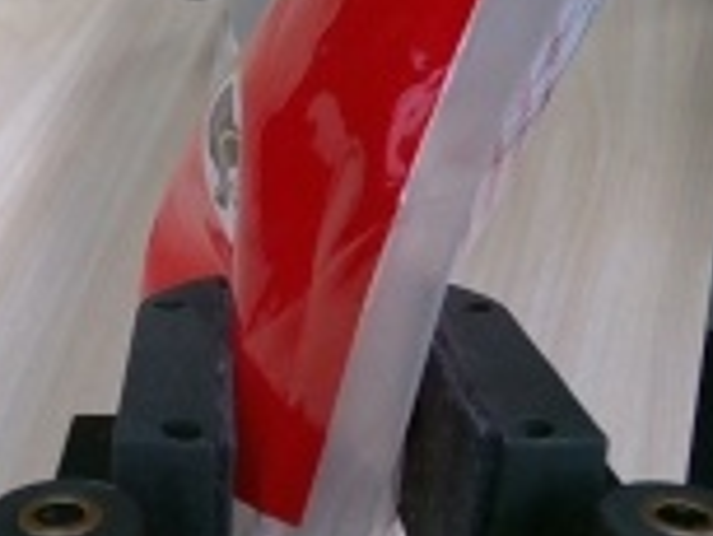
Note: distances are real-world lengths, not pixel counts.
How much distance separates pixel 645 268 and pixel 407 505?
267 mm

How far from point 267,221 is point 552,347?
0.239 m

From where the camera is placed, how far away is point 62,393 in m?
0.276

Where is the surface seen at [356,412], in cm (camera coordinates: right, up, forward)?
(0.0, -1.3, 9.3)

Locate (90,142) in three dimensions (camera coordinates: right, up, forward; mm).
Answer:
(-85, 40, 321)

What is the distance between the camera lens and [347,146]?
92mm

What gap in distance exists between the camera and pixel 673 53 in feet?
1.337

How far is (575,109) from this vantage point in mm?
380

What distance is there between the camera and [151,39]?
348 millimetres

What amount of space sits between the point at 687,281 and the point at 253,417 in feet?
0.927

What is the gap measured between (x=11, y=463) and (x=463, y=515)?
207 millimetres

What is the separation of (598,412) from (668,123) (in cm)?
12.5

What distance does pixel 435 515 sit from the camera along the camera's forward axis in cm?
9.3

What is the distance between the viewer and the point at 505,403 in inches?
3.46

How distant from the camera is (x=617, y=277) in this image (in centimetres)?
34.6

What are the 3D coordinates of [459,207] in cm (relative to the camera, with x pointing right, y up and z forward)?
(0.9, 0.5, 9.0)

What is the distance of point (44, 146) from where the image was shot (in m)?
0.316

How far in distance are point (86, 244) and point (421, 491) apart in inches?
8.86
